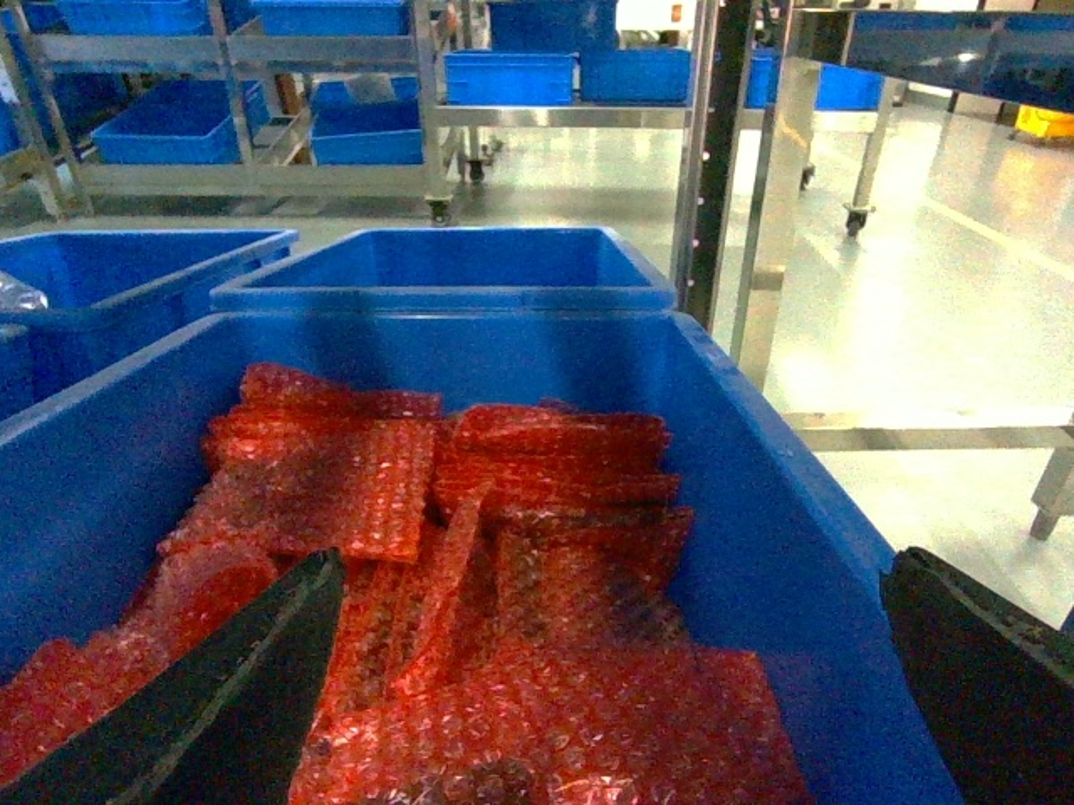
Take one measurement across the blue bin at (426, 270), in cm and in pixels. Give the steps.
Physical span ~ 34.7 cm
Endpoints: (264, 270), (656, 270)
Apparent span = 656 - 264 = 392 px
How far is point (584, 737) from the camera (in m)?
0.219
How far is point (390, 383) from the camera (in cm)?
49.8
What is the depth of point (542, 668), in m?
0.250
